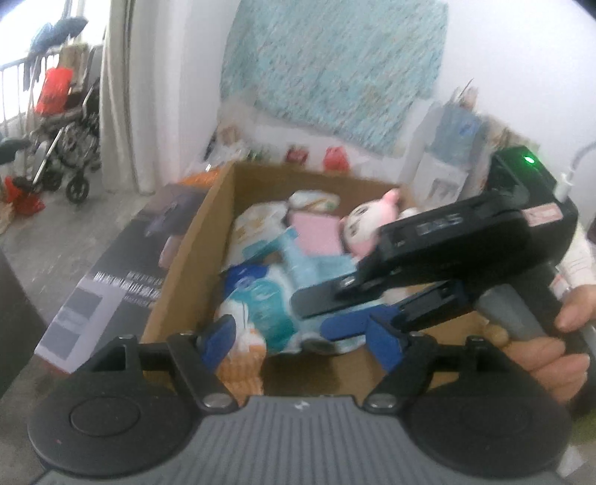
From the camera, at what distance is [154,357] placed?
0.273 feet

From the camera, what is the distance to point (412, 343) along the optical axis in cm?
9.5

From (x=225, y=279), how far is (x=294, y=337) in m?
0.112

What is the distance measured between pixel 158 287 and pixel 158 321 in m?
0.263

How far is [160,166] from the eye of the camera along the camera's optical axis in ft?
4.431

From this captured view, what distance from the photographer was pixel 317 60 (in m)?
1.426

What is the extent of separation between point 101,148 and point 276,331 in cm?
155.2

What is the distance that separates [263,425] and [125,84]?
1612mm

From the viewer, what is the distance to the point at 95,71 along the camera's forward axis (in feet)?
3.997

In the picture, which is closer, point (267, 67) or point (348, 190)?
point (348, 190)

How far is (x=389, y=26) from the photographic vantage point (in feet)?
4.037

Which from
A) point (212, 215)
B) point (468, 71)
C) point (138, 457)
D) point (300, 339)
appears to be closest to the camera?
point (138, 457)

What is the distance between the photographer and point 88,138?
1251 millimetres

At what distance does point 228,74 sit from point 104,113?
2.778 feet

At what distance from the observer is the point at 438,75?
1355 millimetres

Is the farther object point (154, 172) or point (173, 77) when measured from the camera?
point (154, 172)

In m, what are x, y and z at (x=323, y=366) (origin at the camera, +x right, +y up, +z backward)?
(0.025, -0.122, -0.291)

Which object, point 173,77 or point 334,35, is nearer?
point 173,77

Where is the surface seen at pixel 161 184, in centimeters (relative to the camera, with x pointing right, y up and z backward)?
(-77.9, 39.7, -139.5)

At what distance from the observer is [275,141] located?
5.832 ft

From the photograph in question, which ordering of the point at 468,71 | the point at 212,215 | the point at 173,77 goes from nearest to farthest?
the point at 212,215 → the point at 173,77 → the point at 468,71

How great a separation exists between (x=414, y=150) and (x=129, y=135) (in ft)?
5.799

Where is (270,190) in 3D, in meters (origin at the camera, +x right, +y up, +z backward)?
(-0.048, 0.105, -0.444)
